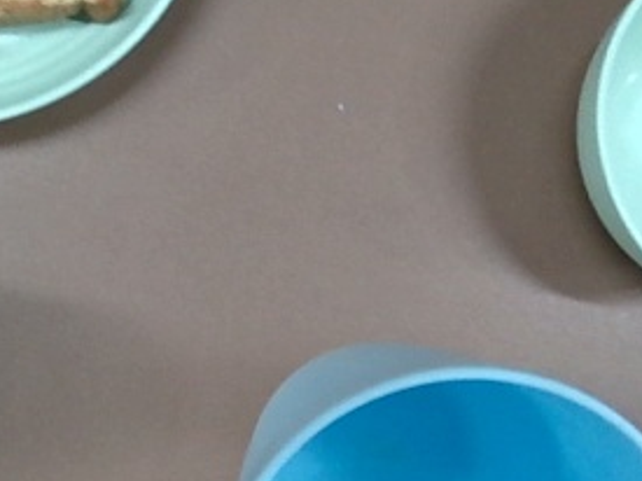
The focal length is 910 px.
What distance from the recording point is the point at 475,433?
0.700 ft

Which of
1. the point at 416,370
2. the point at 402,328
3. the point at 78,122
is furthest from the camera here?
the point at 402,328

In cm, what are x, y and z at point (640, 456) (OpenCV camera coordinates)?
(5.8, 3.9, 16.5)

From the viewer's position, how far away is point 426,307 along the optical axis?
0.350 meters

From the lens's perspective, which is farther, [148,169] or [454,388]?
[148,169]

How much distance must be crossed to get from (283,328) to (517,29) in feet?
0.489

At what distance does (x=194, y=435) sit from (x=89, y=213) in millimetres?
90

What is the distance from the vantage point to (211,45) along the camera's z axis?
1.103 feet

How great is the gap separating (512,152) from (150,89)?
14.2 centimetres

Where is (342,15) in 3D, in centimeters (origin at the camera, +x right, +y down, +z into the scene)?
(0.8, -8.6, 34.6)

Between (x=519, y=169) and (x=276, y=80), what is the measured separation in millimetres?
101

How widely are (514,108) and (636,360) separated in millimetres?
112

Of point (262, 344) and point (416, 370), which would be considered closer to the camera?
point (416, 370)

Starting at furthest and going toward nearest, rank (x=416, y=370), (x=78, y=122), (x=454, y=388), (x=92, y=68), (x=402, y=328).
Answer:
(x=402, y=328), (x=78, y=122), (x=92, y=68), (x=454, y=388), (x=416, y=370)

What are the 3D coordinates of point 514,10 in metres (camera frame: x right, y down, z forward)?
(0.076, -0.091, 0.360)

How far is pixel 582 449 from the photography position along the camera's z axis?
0.605ft

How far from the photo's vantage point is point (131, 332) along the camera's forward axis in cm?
32.9

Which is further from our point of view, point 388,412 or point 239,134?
point 239,134

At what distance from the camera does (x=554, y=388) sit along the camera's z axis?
16.1 cm

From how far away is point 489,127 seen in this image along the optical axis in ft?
1.170

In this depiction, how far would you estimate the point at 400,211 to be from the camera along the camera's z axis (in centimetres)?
34.9

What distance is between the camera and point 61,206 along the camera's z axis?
32.5cm

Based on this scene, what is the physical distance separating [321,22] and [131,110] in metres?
0.079
